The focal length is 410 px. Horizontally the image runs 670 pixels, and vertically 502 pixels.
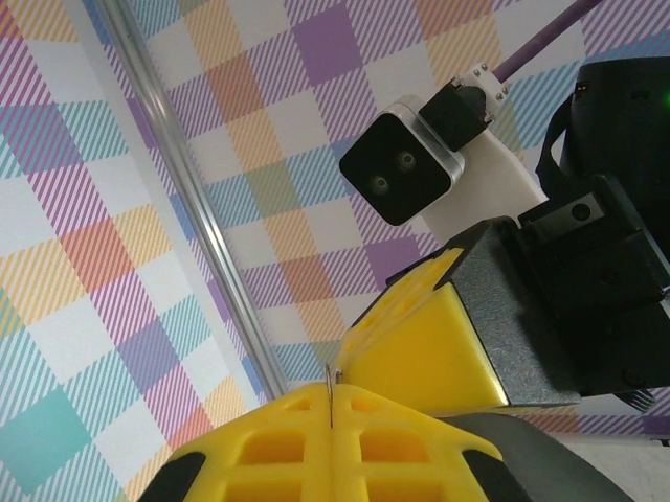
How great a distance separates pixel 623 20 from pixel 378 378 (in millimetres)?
561

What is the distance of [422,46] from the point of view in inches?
21.50

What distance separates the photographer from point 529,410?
0.382 feet

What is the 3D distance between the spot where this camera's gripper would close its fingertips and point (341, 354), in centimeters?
3.4

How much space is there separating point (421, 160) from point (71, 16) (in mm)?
714

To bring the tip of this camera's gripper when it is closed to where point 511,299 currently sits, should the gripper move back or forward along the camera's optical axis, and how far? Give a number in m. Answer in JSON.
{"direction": "forward", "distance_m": 0.030}

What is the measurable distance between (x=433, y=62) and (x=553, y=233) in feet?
1.564

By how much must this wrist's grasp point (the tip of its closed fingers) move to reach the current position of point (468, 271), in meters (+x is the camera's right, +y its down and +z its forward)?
(0.039, -0.030, 0.025)

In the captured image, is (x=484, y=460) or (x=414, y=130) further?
(x=414, y=130)

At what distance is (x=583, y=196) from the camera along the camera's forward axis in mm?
138

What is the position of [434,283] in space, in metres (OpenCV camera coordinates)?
(0.031, 0.009, 0.120)

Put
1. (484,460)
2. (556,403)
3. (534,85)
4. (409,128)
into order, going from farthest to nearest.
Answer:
(534,85)
(409,128)
(556,403)
(484,460)

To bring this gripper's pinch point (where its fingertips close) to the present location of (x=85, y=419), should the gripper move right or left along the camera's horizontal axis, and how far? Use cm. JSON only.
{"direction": "left", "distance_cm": 32.7}

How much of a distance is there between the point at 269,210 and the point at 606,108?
0.604 m

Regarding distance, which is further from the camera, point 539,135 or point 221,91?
point 221,91

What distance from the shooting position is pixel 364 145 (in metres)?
0.172

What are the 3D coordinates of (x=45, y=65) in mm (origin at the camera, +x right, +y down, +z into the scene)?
(-403, -266, 578)

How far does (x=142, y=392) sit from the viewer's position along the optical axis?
62.6cm

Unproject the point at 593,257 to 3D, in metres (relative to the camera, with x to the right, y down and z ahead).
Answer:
(0.088, 0.002, 0.135)

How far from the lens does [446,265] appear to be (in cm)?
12.9

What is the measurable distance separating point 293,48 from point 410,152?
1.725 ft

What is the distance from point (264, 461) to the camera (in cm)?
7.3

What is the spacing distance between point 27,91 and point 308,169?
404 millimetres

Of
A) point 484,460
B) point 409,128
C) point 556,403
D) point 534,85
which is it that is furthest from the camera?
point 534,85

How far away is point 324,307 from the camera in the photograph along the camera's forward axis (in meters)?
0.775

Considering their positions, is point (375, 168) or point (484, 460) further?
point (375, 168)

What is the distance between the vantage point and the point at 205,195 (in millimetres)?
771
